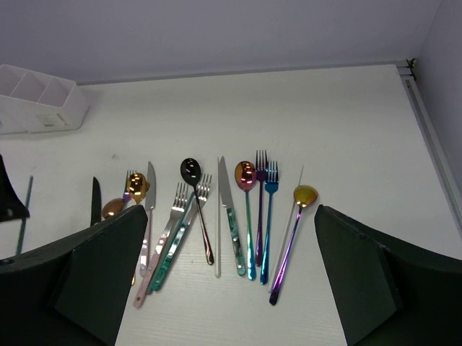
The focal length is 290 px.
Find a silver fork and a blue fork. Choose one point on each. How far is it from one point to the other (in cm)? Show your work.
Silver fork: pixel (177, 210), depth ≈ 50.9 cm
Blue fork: pixel (271, 184), depth ≈ 50.3 cm
Gap in the image plane ≈ 17.5 cm
Depth gap = 50.9 - 50.3 = 0.6 cm
Distance = √(gap in the image plane² + depth gap²) = √(17.5² + 0.6²) = 17.5 cm
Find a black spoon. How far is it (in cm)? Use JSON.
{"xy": [190, 169], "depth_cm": 53.4}
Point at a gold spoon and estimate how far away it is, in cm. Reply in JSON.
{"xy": [305, 194], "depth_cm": 46.9}
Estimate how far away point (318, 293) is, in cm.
39.9
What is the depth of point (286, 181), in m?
0.510
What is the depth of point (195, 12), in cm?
62.5
